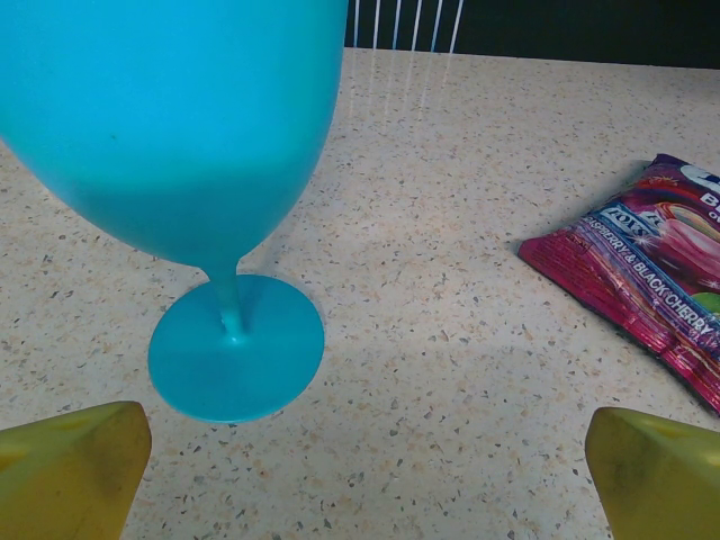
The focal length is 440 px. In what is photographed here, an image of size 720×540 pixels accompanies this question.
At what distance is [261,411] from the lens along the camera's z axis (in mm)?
172

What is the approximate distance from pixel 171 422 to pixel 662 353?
209 millimetres

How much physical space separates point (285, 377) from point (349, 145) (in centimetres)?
17.9

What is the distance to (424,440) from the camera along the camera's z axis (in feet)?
0.555

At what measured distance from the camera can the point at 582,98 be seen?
1.222 ft

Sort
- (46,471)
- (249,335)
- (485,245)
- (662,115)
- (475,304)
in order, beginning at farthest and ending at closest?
(662,115)
(485,245)
(475,304)
(249,335)
(46,471)

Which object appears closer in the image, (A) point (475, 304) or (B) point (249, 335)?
(B) point (249, 335)

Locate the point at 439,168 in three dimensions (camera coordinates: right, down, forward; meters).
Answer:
(0.053, -0.067, 0.290)

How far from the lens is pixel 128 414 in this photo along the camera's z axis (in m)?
0.089

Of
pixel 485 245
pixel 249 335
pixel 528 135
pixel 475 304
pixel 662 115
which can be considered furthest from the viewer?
pixel 662 115

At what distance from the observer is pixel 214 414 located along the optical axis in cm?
16.9

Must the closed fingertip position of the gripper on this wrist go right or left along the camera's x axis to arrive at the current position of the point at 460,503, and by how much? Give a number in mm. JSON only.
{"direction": "right", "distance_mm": 35}

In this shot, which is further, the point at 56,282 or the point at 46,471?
the point at 56,282

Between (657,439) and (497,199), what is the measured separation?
0.213 meters

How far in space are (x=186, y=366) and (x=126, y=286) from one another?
59 millimetres

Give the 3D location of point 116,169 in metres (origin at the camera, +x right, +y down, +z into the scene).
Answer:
(-0.043, -0.018, 0.078)

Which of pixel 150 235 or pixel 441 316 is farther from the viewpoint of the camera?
pixel 441 316

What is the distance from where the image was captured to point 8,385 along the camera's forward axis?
0.173 m

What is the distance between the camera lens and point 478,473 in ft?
0.533

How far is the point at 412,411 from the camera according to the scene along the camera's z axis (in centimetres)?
17.7

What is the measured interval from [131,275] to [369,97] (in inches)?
9.02

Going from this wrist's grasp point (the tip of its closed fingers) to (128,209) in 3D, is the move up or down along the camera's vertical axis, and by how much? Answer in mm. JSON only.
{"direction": "up", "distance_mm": 46}

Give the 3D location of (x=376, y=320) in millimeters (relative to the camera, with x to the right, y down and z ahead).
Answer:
(8, 24, 206)

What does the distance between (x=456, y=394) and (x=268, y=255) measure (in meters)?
0.116

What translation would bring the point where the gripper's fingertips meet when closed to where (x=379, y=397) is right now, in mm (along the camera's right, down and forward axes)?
(7, 19, 87)

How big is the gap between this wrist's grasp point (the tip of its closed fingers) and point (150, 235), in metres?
0.065

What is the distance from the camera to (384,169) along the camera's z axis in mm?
285
